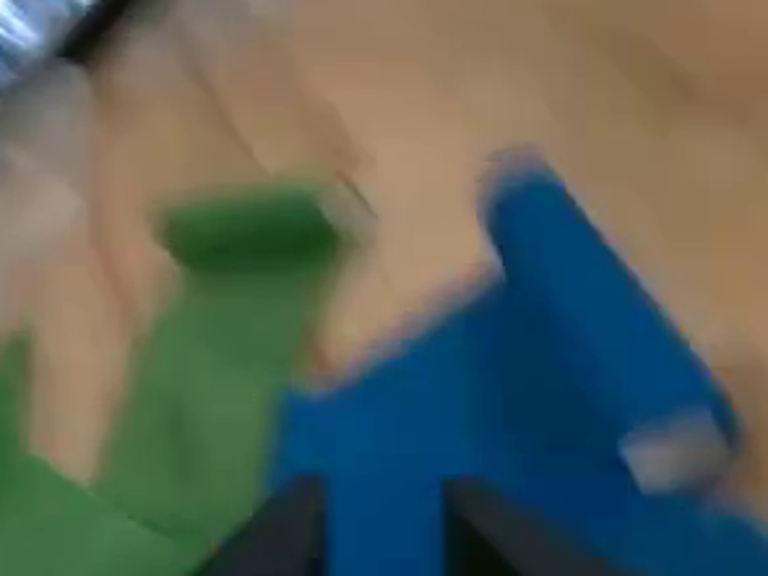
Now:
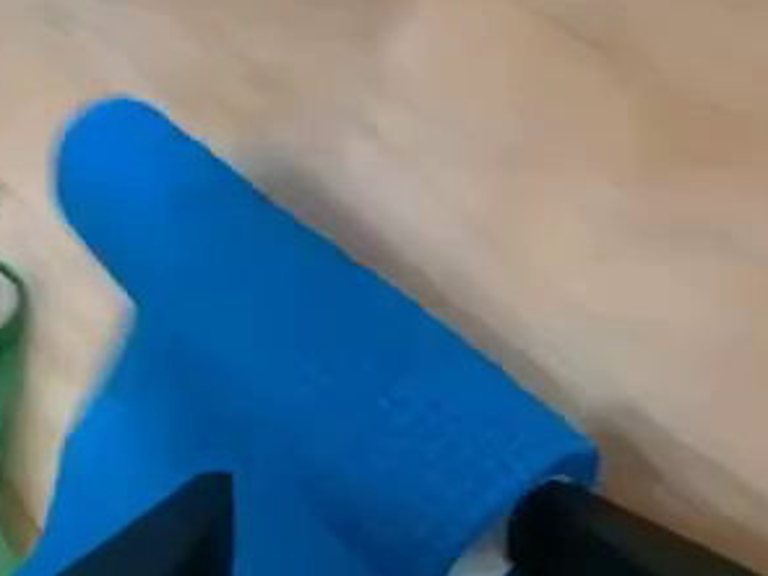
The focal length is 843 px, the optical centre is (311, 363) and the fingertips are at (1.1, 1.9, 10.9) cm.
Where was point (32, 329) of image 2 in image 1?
[357, 241]
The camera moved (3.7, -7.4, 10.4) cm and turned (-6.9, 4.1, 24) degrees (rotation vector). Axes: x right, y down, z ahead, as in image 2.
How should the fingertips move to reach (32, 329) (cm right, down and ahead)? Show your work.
Same point in image 1: (357, 241)
Lens distortion: small
Without the rotation = (357, 241) rotated by (6.9, -4.1, -24) degrees = (222, 142)
Parallax in x = 222 − 32 = 190 px
Pixels from centre = 222 − 311 = -89 px
Depth = (focal length × move right − pixels from centre × move ahead) ÷ parallax = (843 × 3.7 − (-89) × 10.4) ÷ 190 = (3119.1 − (-925.6)) ÷ 190 = 4044.7 ÷ 190 = 21.3 cm
Right of the camera = (x − centre x) × depth ÷ focal length = (32 − 311) × 21.3 ÷ 843 = -7.0 cm
Down from the camera = (y − centre y) × depth ÷ focal length = (329 − 363) × 21.3 ÷ 843 = -0.9 cm
Offset = (right, down, depth) − fingertips = (-7.0, -0.9, 21.3) − (1.1, 1.9, 10.9) = (-8.1, -2.8, 10.4) cm
If I closed now, would that point be between the fingertips? no
